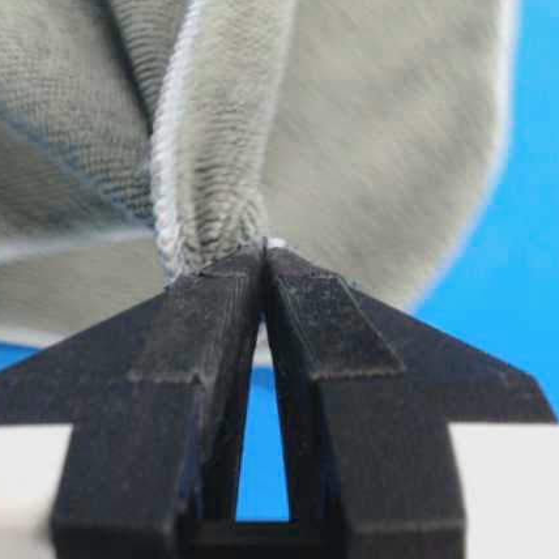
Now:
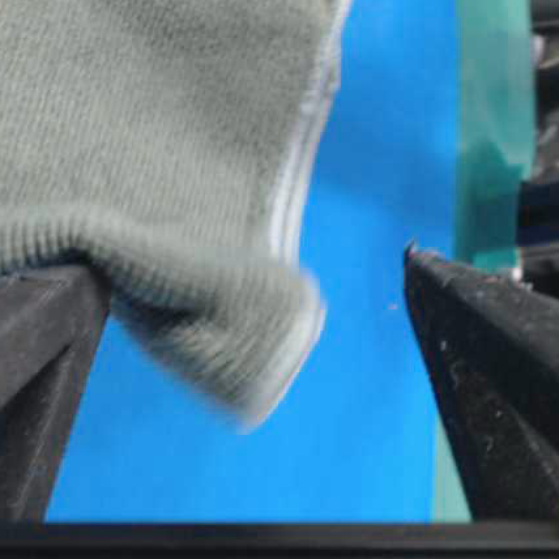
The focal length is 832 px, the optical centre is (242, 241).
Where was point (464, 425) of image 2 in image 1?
on the gripper
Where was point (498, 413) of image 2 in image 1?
on the gripper
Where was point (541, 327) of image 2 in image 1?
on the gripper
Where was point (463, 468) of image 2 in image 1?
on the gripper
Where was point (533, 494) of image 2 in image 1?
on the gripper
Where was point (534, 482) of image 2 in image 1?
on the gripper
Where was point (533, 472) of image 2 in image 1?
on the gripper
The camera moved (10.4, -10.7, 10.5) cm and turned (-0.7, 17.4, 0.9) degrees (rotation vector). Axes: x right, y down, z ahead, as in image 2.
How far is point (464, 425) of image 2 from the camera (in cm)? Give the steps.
Same point in image 1: it moves with the camera, so can't triangulate
Estimated depth ≈ 13.0 cm
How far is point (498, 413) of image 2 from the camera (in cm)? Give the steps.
Same point in image 1: it moves with the camera, so can't triangulate
Estimated depth ≈ 12.5 cm
